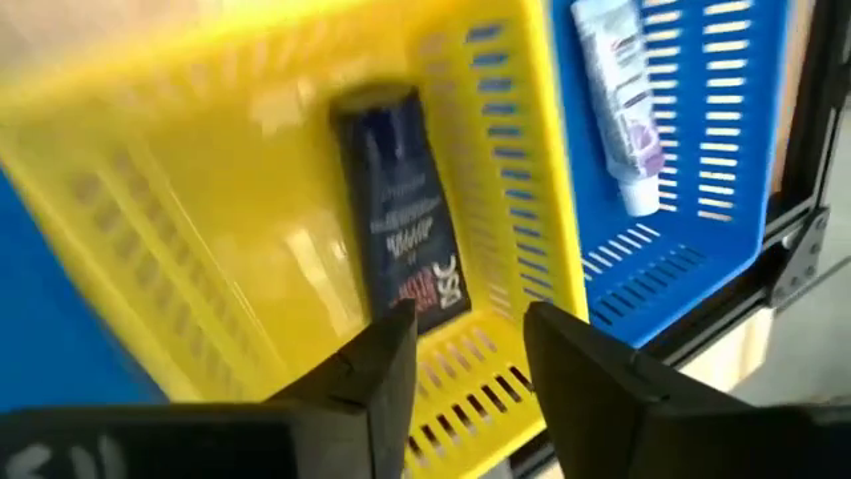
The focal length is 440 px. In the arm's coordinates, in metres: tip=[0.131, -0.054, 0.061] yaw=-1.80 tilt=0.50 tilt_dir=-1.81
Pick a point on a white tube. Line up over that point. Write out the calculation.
White tube: pixel (622, 92)
Spot straight below the gripper: (388, 250)
Error right in the picture ≈ 0.104 m
Error up in the picture ≈ 0.051 m
Picture right, in the arm's axes = (cos(yaw), sin(yaw)) = (cos(-1.80), sin(-1.80)) = (-0.227, -0.974)
Picture up, in the arm's axes = (-sin(yaw), cos(yaw)) = (0.974, -0.227)
Move = error right × picture right + error up × picture up = 0.104 × (-0.227, -0.974) + 0.051 × (0.974, -0.227) = (0.026, -0.113) m
Target = tip + move = (0.131, -0.054) + (0.026, -0.113) = (0.157, -0.167) m
Length of the move = √(0.026² + (-0.113)²) = 0.116 m
Lined up already (within 0.02 m)? 0.116 ≥ 0.02, so no
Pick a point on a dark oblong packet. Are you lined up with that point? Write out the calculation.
Dark oblong packet: pixel (398, 218)
Spot straight below the gripper: (388, 250)
Error right in the picture ≈ 0.004 m
Error up in the picture ≈ 0.011 m
Picture right, in the arm's axes = (cos(yaw), sin(yaw)) = (cos(-1.80), sin(-1.80)) = (-0.227, -0.974)
Picture up, in the arm's axes = (-sin(yaw), cos(yaw)) = (0.974, -0.227)
Move = error right × picture right + error up × picture up = 0.004 × (-0.227, -0.974) + 0.011 × (0.974, -0.227) = (0.010, -0.006) m
Target = tip + move = (0.131, -0.054) + (0.010, -0.006) = (0.141, -0.060) m
Length of the move = √(0.010² + (-0.006)²) = 0.012 m
Lined up (within 0.02 m)? 0.012 < 0.02, so yes
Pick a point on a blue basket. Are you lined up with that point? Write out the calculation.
Blue basket: pixel (745, 159)
Spot straight below the gripper: (388, 250)
Error right in the picture ≈ 0.141 m
Error up in the picture ≈ 0.027 m
Picture right, in the arm's axes = (cos(yaw), sin(yaw)) = (cos(-1.80), sin(-1.80)) = (-0.227, -0.974)
Picture up, in the arm's axes = (-sin(yaw), cos(yaw)) = (0.974, -0.227)
Move = error right × picture right + error up × picture up = 0.141 × (-0.227, -0.974) + 0.027 × (0.974, -0.227) = (-0.006, -0.143) m
Target = tip + move = (0.131, -0.054) + (-0.006, -0.143) = (0.125, -0.197) m
Length of the move = √((-0.006)² + (-0.143)²) = 0.143 m
Lined up (within 0.02 m)? 0.143 ≥ 0.02, so no
